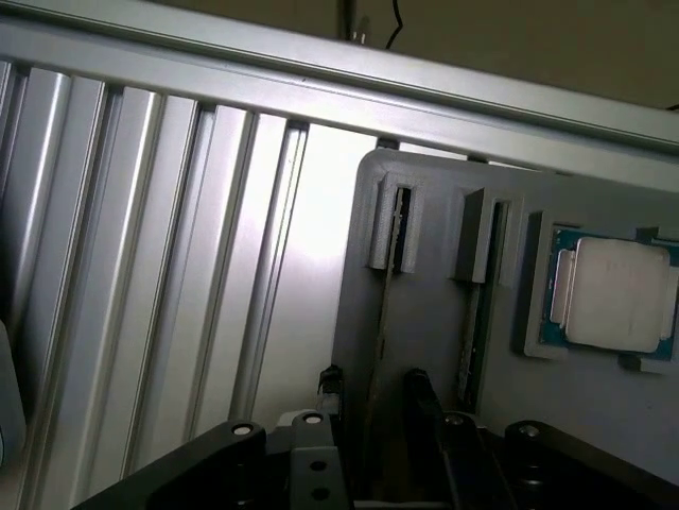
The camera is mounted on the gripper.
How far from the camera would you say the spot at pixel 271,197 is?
~17.8 centimeters
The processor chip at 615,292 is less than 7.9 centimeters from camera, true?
nope
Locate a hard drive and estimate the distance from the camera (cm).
I can't answer that: there isn't a hard drive in the photo.
